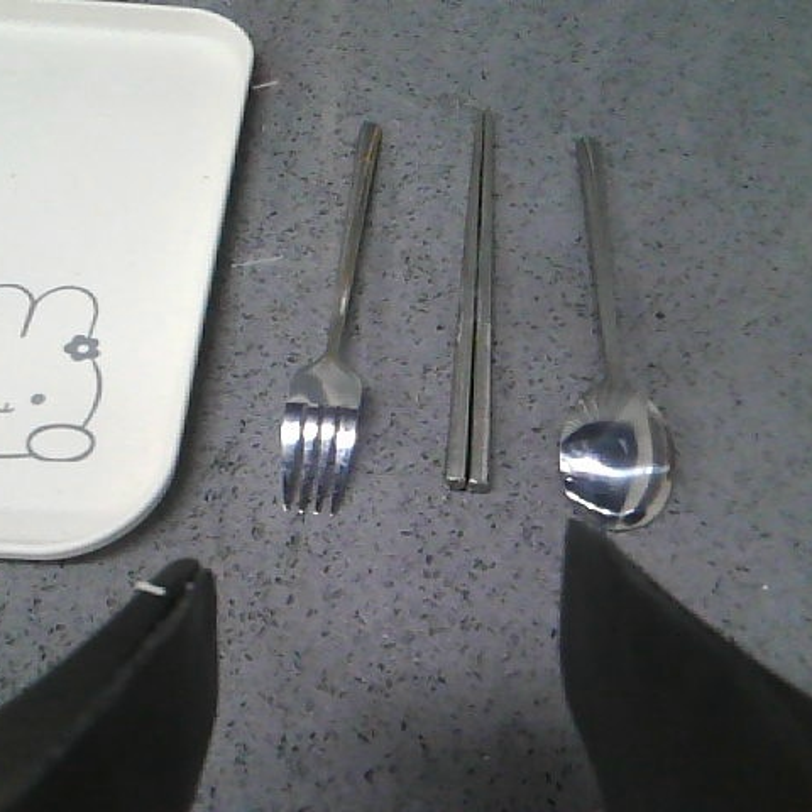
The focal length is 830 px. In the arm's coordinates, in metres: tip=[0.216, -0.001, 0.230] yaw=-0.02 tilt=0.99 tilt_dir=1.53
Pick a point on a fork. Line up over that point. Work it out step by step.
Fork: at (323, 401)
Where the gripper would land: (389, 789)
Offset right in the image ≈ -0.020 m
Offset up in the image ≈ 0.115 m
Image right, in the arm's axes = (cos(yaw), sin(yaw)) = (cos(-0.02), sin(-0.02)) = (1.000, -0.020)
Image up, in the arm's axes = (-sin(yaw), cos(yaw)) = (0.020, 1.000)
Move = offset right × image right + offset up × image up = -0.020 × (1.000, -0.020) + 0.115 × (0.020, 1.000) = (-0.018, 0.115) m
New position = tip + move = (0.216, -0.001) + (-0.018, 0.115) = (0.198, 0.114) m
Length of the move = √((-0.018)² + 0.115²) = 0.116 m
Lined up to begin with (within 0.02 m)? 0.116 ≥ 0.02, so no
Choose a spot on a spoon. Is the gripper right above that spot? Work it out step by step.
Spoon: at (616, 455)
Where the gripper would land: (389, 789)
Offset right in the image ≈ 0.075 m
Offset up in the image ≈ 0.097 m
Image right, in the arm's axes = (cos(yaw), sin(yaw)) = (cos(-0.02), sin(-0.02)) = (1.000, -0.020)
Image up, in the arm's axes = (-sin(yaw), cos(yaw)) = (0.020, 1.000)
Move = offset right × image right + offset up × image up = 0.075 × (1.000, -0.020) + 0.097 × (0.020, 1.000) = (0.077, 0.096) m
New position = tip + move = (0.216, -0.001) + (0.077, 0.096) = (0.293, 0.095) m
Length of the move = √(0.077² + 0.096²) = 0.123 m
Lined up (within 0.02 m)? 0.123 ≥ 0.02, so no
